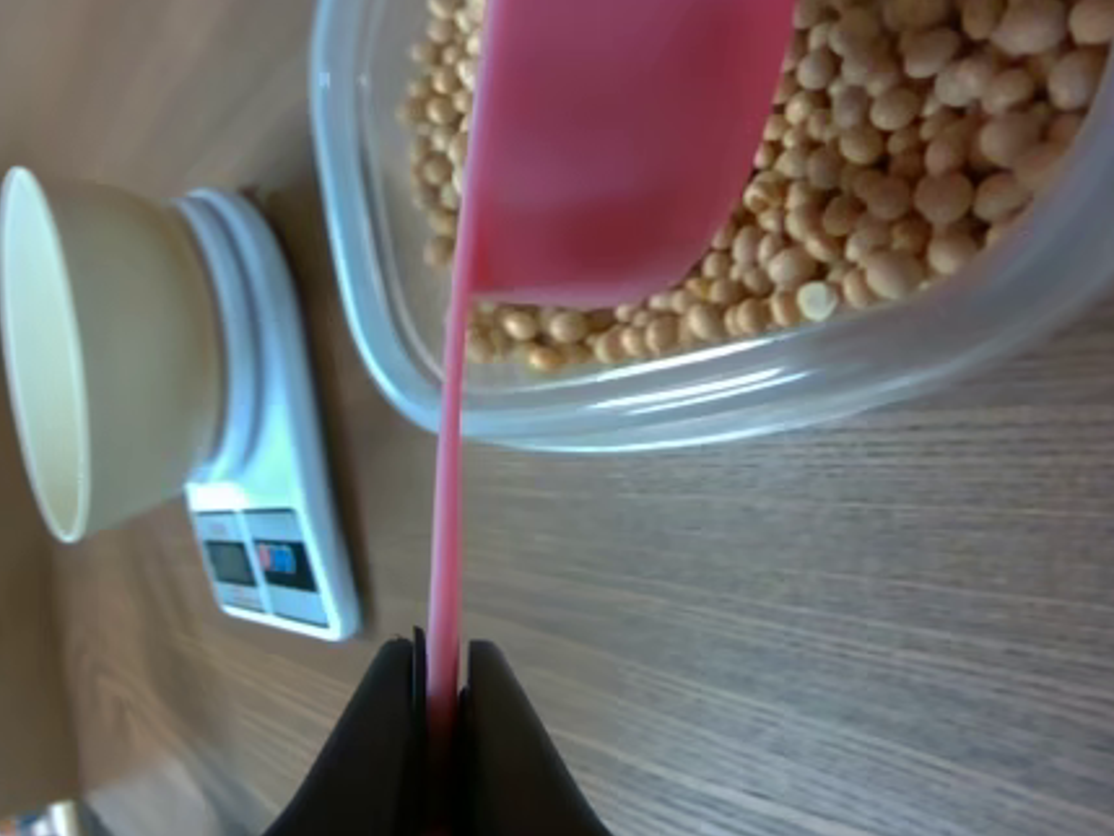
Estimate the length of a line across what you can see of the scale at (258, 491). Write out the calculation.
True size ≈ 21.2 cm
Edge pixels: (199, 190), (287, 628)
Size in pixels = √((287 − 199)² + (628 − 190)²) = 447 px
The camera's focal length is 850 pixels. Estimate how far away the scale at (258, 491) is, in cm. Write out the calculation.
Distance from the camera = focal length × true size / size in pixels = 850 × 21.2 / 447 = 40.3 cm
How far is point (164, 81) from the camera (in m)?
0.51
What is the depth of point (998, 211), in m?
0.11
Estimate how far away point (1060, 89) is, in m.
0.10
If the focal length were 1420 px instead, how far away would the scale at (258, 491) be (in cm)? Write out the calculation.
Distance from the camera = focal length × true size / size in pixels = 1420 × 21.2 / 447 = 67.3 cm
